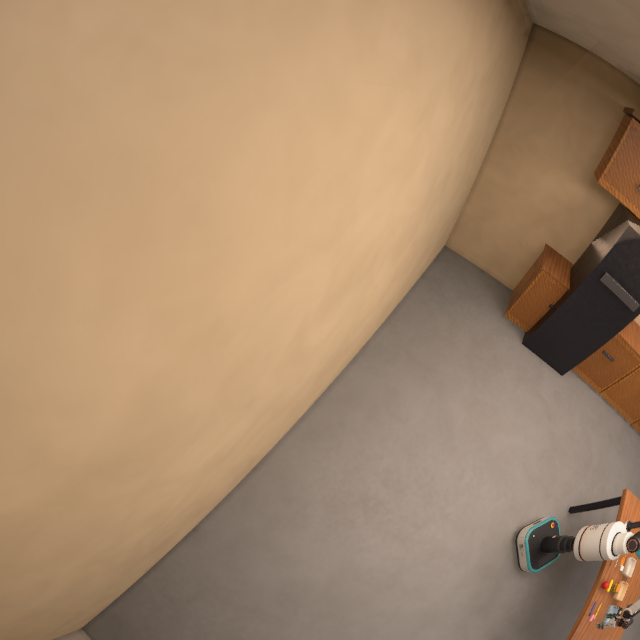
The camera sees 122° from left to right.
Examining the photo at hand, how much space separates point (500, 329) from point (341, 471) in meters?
2.41

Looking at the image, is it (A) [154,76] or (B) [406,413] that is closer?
(A) [154,76]

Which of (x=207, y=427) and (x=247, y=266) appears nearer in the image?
(x=247, y=266)

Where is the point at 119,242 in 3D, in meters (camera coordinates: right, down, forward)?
(-0.290, -0.112, 0.359)

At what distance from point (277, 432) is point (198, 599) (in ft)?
5.12

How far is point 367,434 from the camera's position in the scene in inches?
92.74

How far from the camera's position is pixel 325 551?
5.878 feet

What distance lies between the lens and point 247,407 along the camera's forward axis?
1214 millimetres

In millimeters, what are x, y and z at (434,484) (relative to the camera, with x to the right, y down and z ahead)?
(953, 1369, 2128)

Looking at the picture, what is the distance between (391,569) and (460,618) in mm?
876

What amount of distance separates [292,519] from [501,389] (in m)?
2.34

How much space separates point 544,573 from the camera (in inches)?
60.78

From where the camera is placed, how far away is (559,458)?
2.23 meters

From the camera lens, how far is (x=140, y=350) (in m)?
0.52

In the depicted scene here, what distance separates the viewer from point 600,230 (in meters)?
2.03

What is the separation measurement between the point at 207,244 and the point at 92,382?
34.3 centimetres

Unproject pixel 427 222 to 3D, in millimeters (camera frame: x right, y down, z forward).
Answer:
(776, -704, 2005)

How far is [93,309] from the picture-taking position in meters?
0.38

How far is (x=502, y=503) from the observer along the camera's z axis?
2.01 metres

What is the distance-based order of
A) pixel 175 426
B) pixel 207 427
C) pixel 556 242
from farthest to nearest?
pixel 556 242, pixel 207 427, pixel 175 426

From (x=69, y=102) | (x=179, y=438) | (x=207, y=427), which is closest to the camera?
(x=69, y=102)

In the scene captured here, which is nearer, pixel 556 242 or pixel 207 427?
pixel 207 427

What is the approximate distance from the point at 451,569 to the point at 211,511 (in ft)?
6.54
